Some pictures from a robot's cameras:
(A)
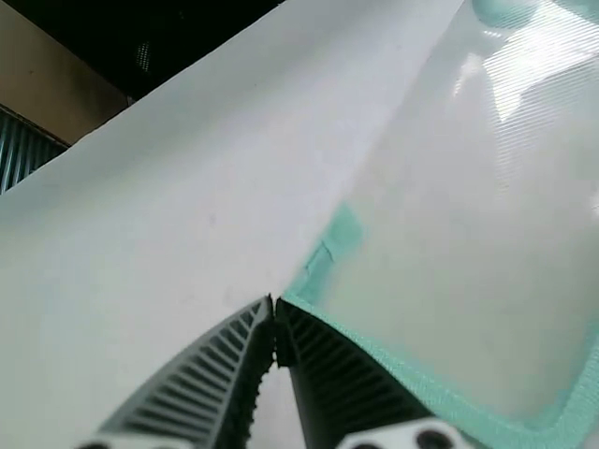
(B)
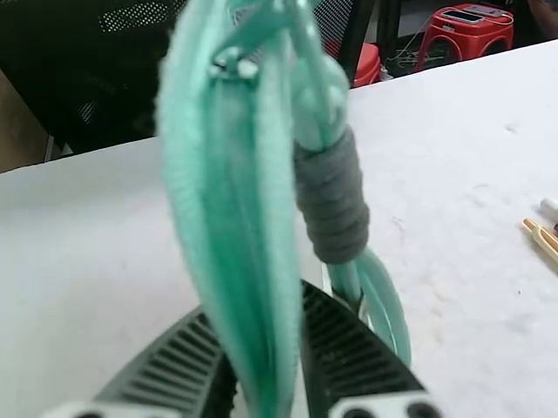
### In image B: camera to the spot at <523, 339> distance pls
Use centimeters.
25

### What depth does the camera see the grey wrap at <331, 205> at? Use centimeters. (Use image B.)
15

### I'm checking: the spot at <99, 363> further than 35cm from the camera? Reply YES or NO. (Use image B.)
NO

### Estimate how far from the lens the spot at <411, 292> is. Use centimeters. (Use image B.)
28

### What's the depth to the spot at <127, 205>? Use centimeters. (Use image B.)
38

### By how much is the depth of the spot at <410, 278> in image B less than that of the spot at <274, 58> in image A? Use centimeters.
5

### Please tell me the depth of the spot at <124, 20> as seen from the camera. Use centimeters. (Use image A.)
47

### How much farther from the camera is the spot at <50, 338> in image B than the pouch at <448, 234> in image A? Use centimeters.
7

